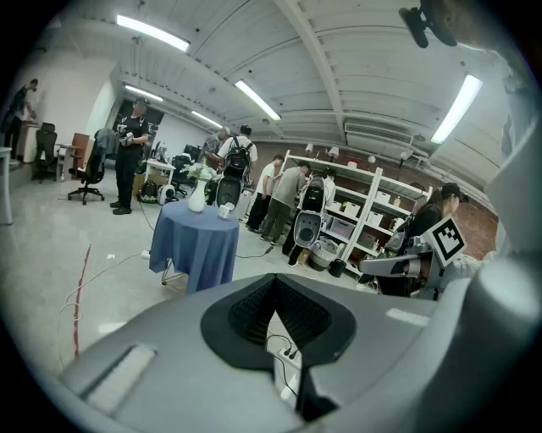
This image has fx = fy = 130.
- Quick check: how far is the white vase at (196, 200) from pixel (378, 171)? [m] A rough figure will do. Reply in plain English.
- Approximately 2.6 m.
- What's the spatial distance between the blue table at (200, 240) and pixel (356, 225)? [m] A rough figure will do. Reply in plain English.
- approx 2.3 m
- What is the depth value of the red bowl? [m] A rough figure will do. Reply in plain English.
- I'd need a view that shows the red bowl, and this one doesn't.
